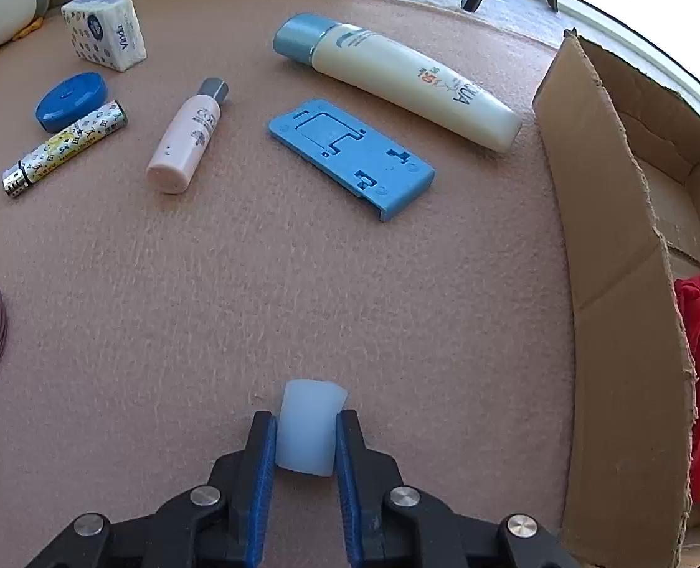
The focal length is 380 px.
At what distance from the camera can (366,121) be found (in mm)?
187

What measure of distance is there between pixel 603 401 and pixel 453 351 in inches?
2.45

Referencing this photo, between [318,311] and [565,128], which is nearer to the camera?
[318,311]

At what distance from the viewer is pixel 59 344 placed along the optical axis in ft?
0.397

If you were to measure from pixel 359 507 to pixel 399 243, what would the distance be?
10.8 centimetres

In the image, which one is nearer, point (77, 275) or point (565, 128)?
point (77, 275)

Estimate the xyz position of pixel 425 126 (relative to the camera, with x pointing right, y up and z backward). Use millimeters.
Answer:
(41, 84, -190)

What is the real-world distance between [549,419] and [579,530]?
0.153 feet

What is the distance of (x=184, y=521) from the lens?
2.26 inches

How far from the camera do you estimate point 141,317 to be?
0.428ft

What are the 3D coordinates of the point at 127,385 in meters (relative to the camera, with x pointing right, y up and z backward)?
(-0.080, -0.036, -0.119)

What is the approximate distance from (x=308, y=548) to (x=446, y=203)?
0.490ft

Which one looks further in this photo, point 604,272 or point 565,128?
point 565,128

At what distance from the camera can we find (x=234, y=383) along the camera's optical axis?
12.5cm

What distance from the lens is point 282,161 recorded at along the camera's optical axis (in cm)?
16.9

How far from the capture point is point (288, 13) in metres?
0.242

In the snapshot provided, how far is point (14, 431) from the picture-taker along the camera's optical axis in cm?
10.2

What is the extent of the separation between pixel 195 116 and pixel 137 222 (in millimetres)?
56

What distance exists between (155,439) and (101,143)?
6.28 inches

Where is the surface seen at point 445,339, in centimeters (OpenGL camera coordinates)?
(3.6, -2.0, -14.0)

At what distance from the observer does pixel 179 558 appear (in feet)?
0.156
